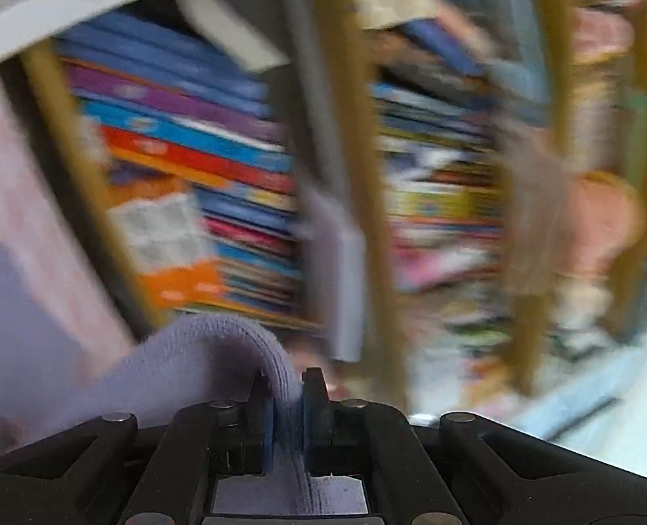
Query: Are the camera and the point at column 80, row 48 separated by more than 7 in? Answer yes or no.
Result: yes
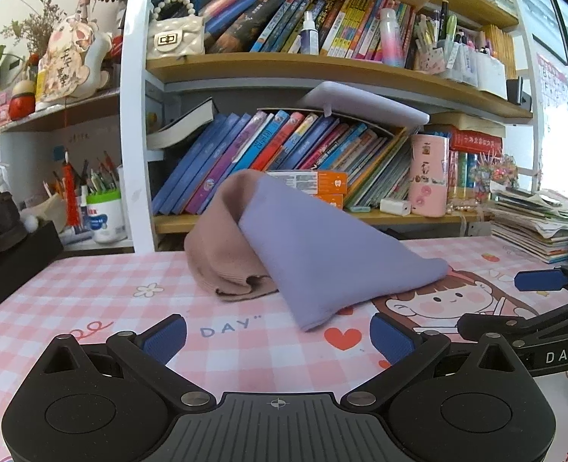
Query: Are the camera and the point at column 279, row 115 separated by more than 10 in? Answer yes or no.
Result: yes
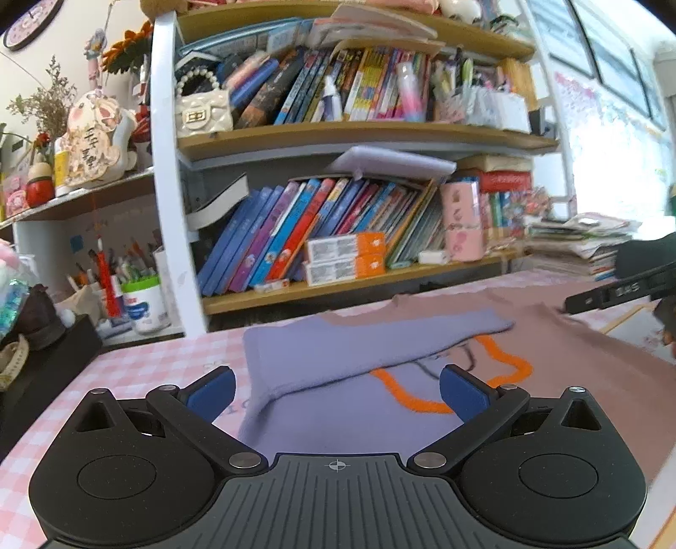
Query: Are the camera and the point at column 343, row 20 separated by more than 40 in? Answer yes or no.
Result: no
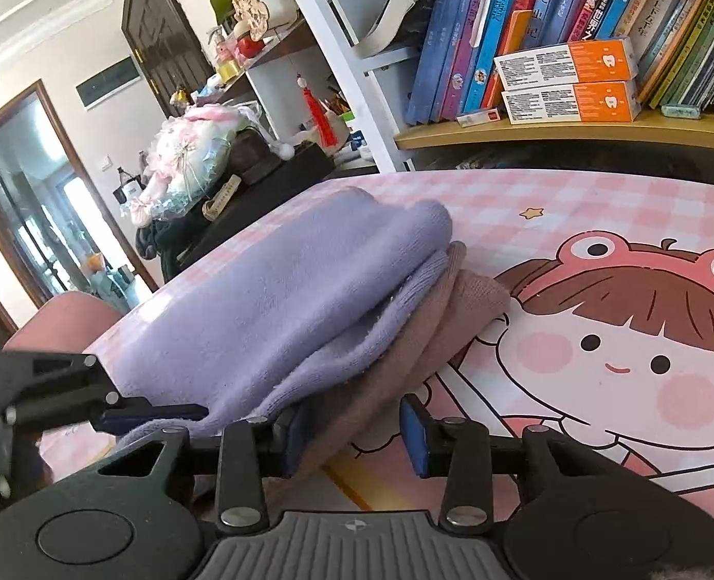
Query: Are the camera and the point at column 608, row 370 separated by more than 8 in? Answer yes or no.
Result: no
